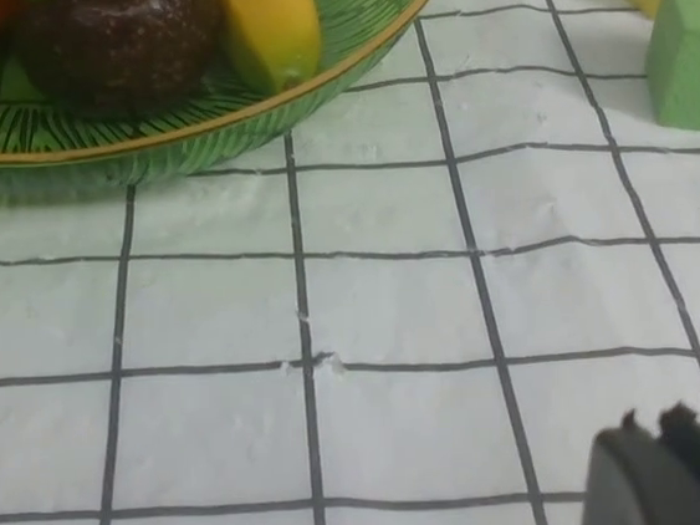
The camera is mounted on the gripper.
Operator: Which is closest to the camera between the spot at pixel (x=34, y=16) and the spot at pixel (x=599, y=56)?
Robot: The spot at pixel (x=34, y=16)
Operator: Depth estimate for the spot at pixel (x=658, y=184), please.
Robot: Roughly 33.7cm
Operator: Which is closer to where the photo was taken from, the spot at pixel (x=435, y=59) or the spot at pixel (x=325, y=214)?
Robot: The spot at pixel (x=325, y=214)
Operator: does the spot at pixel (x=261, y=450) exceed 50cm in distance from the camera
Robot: No
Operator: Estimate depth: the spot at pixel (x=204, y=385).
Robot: Roughly 27.9cm
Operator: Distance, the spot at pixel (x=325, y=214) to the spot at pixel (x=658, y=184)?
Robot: Roughly 9.6cm
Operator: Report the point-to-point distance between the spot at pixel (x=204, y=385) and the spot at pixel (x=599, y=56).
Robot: Roughly 18.6cm
